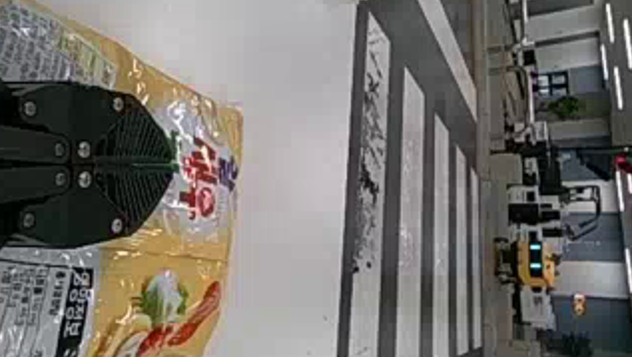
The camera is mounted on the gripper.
direct distance the yellow bag at (196, 254)–the spot at (411, 212): 3.2 m
farther from camera (the spot at (411, 212) vs the spot at (194, 276)): the spot at (411, 212)
shallower of the spot at (563, 318) and the yellow bag at (196, 254): the yellow bag at (196, 254)
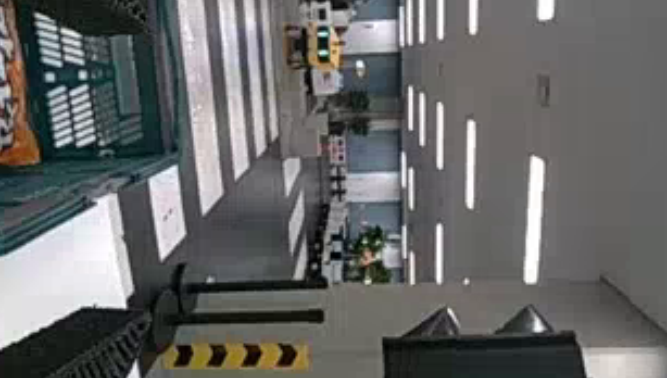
direct distance the spot at (403, 357)–the spot at (229, 164): 2.6 m
farther from camera (the spot at (124, 220) vs the spot at (457, 87)): the spot at (457, 87)
shallower of the spot at (403, 357) and the spot at (229, 164): the spot at (403, 357)
